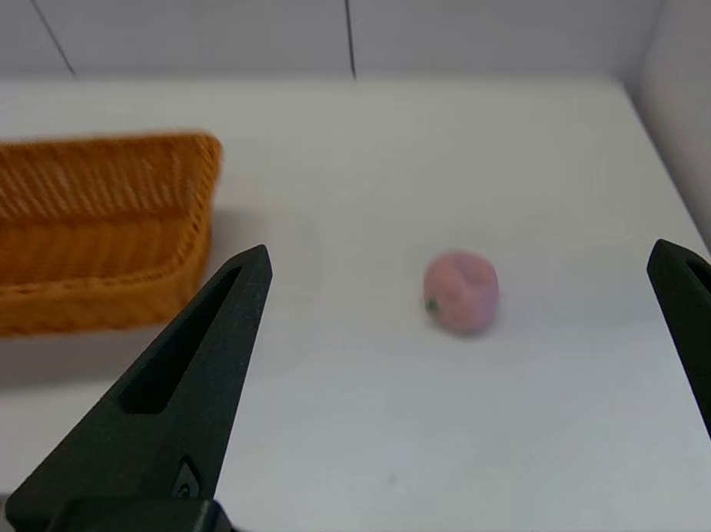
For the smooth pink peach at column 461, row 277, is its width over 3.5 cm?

yes

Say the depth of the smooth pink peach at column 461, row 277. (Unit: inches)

17.3 in

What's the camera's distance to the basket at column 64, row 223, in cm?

50.0 cm

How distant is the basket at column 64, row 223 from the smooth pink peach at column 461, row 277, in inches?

16.0 in

